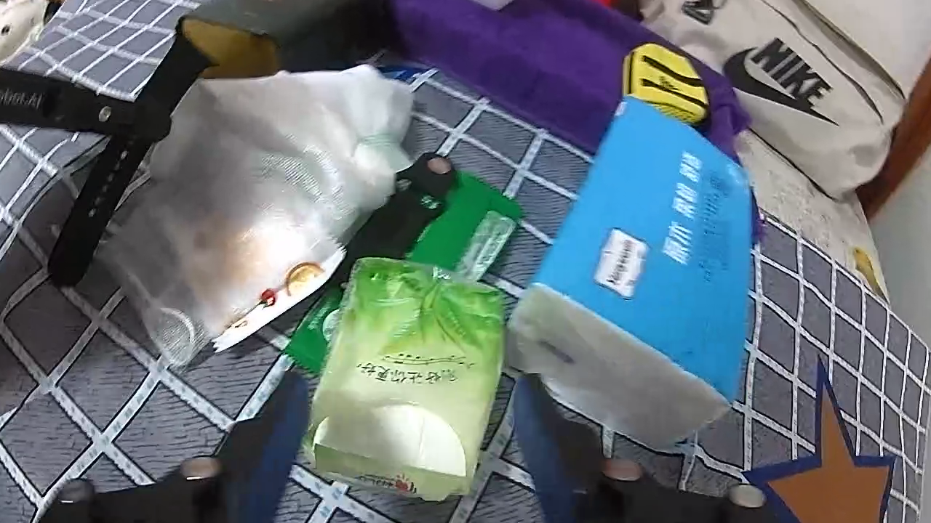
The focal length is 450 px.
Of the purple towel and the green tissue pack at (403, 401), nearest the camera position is the green tissue pack.
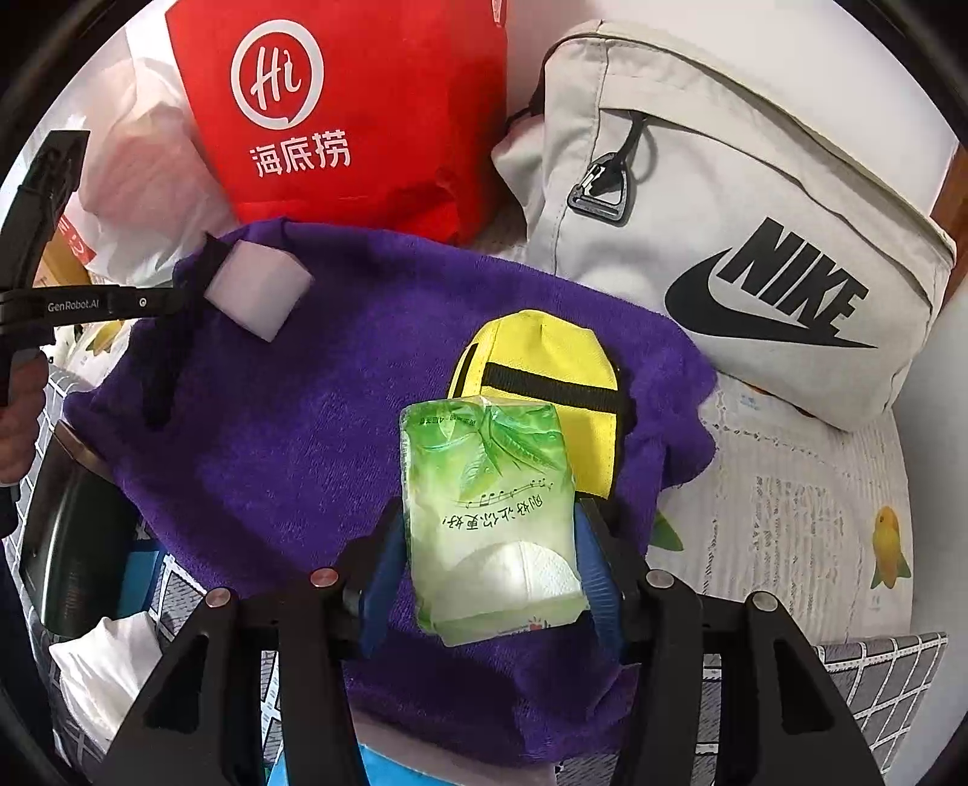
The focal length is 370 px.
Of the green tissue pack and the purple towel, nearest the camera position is the green tissue pack.
